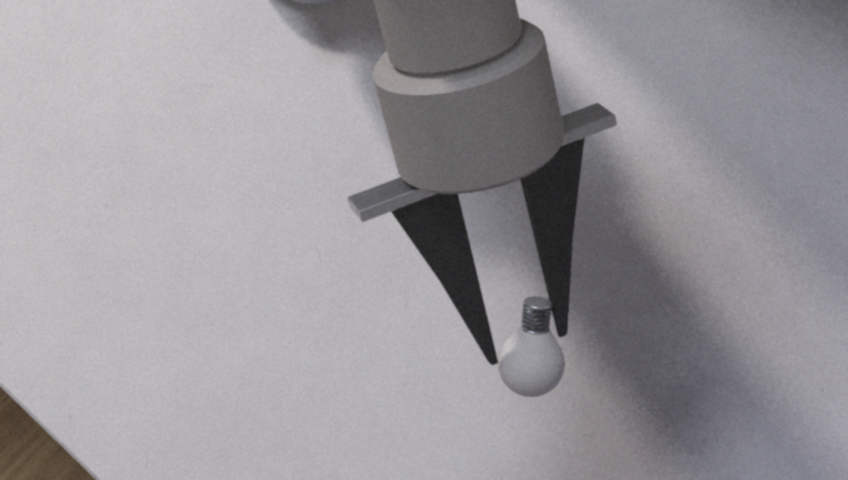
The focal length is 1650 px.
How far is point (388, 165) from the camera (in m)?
1.031
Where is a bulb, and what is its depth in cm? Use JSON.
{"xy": [532, 352], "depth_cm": 77.5}
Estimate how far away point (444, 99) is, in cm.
68.3
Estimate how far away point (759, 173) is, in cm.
103.2
